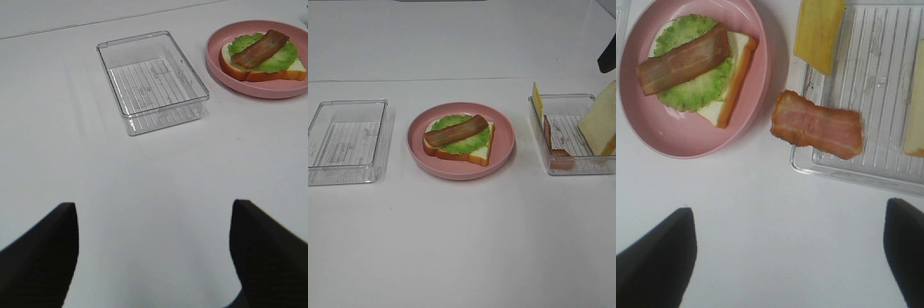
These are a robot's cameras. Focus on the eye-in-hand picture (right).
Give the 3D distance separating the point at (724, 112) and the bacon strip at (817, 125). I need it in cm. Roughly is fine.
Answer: The vector from the point at (724, 112) to the bacon strip at (817, 125) has a length of 11 cm.
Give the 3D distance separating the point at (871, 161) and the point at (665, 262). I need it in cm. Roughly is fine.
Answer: The vector from the point at (871, 161) to the point at (665, 262) has a length of 26 cm.
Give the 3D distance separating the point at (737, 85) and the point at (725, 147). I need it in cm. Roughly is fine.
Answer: The vector from the point at (737, 85) to the point at (725, 147) has a length of 7 cm.
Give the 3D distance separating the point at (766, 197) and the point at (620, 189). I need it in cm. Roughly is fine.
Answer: The vector from the point at (766, 197) to the point at (620, 189) has a length of 21 cm.
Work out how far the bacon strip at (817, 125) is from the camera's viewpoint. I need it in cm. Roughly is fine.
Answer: The depth at the bacon strip at (817, 125) is 30 cm.
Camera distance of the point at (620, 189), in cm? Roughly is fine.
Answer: The point at (620, 189) lies at roughly 44 cm from the camera.
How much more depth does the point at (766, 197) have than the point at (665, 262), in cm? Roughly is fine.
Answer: The difference in camera distance, the point at (766, 197) minus the point at (665, 262), is 26 cm.
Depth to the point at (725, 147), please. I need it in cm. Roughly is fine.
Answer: Relative to the camera, the point at (725, 147) sits at a depth of 38 cm.
